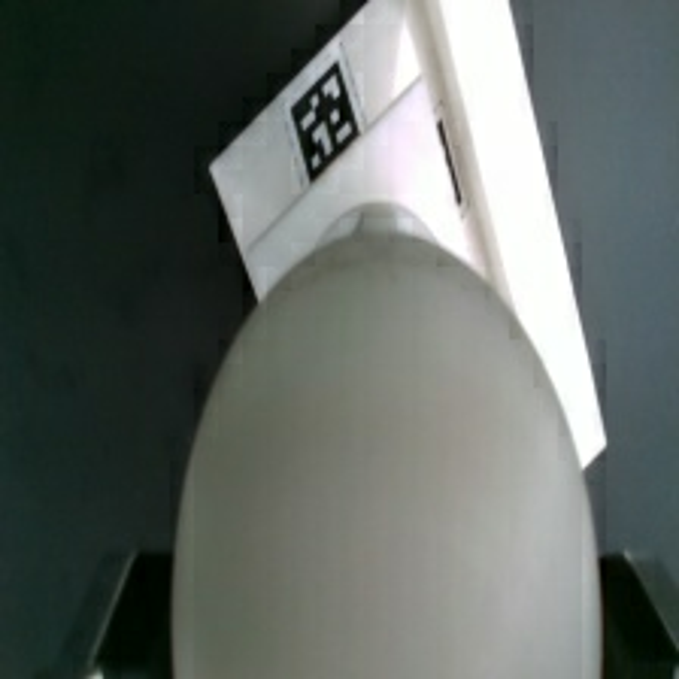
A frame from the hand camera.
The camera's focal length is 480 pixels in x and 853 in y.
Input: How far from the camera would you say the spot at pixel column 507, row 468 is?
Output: Roughly 68mm.
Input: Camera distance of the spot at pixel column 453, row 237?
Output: Roughly 166mm.
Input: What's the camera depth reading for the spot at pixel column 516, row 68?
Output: Roughly 161mm.
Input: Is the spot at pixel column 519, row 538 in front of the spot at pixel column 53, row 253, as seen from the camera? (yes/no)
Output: Yes.
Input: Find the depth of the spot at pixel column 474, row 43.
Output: Roughly 159mm.
